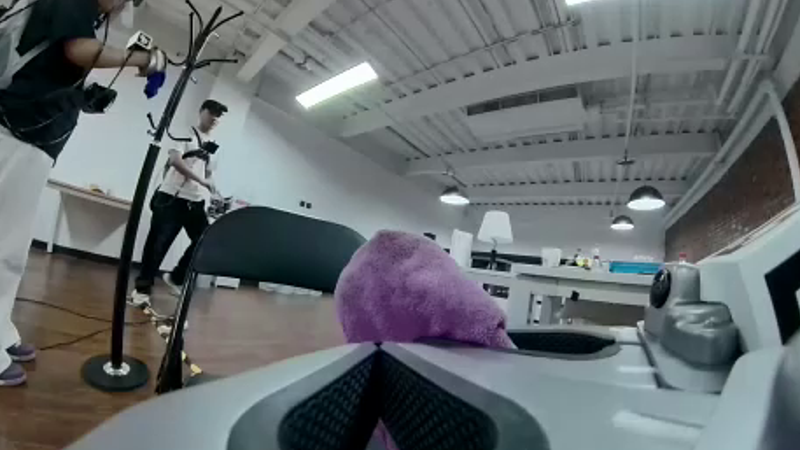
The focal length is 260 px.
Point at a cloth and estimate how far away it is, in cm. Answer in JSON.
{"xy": [415, 298], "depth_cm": 12.4}
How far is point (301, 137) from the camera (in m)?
3.817
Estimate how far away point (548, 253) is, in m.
0.844
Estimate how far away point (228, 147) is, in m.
2.985
